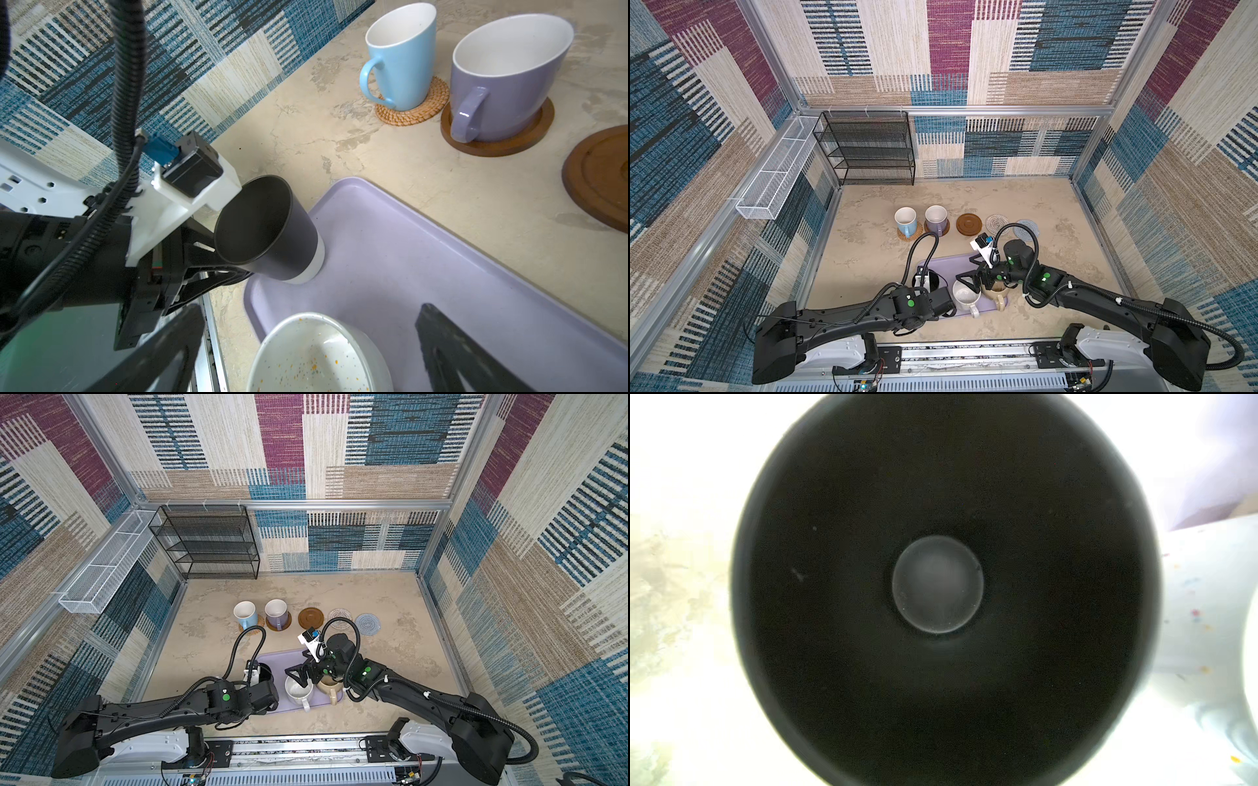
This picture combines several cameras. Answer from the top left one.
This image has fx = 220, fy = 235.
What's the left-right separation from the fingertips to the tray at (407, 254)?
Approximately 0.108 meters to the right.
gripper pushed 0.08 meters where it points... still short of the tray at (407, 254)?
yes
